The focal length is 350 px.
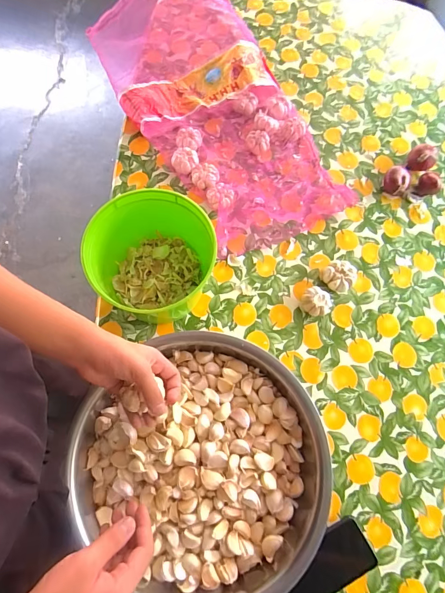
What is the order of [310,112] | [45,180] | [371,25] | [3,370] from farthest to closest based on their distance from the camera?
[45,180] > [371,25] > [310,112] > [3,370]

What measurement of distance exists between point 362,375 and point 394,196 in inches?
15.98

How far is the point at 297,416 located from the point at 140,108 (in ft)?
2.339

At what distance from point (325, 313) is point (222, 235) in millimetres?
254

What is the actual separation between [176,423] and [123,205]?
36.5 cm

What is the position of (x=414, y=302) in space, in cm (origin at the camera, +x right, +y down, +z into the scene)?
(38.7, 1.3, 72.7)

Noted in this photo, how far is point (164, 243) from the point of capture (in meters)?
0.685

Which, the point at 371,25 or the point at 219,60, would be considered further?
the point at 371,25

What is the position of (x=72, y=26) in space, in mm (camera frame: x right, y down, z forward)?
(-788, -1412, 1794)

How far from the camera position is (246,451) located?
52.9cm

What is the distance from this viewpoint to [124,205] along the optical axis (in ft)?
1.928

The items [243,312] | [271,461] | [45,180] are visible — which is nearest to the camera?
[271,461]

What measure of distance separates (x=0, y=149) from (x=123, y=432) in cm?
159.0

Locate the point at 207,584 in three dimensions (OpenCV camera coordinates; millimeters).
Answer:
(-21, 392, 475)

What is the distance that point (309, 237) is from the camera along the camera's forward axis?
75.5 centimetres

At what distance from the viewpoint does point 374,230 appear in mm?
772

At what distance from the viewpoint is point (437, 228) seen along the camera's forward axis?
0.786 m

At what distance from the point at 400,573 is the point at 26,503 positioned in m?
0.591

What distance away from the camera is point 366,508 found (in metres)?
0.603

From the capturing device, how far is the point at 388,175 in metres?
0.779

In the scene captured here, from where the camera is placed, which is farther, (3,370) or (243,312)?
(243,312)

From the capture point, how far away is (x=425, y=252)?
0.765 metres

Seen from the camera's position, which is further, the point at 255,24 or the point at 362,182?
the point at 255,24
